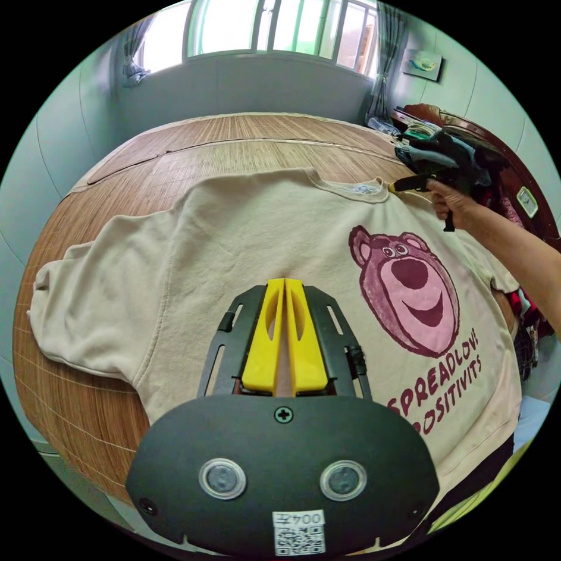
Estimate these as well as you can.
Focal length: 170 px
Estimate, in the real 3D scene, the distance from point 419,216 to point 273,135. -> Around 0.518 meters
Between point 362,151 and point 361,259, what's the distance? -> Around 0.583 meters
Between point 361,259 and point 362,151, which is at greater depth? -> Point 362,151
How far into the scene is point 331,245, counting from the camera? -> Around 0.212 meters
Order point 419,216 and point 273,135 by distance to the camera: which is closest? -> Point 419,216
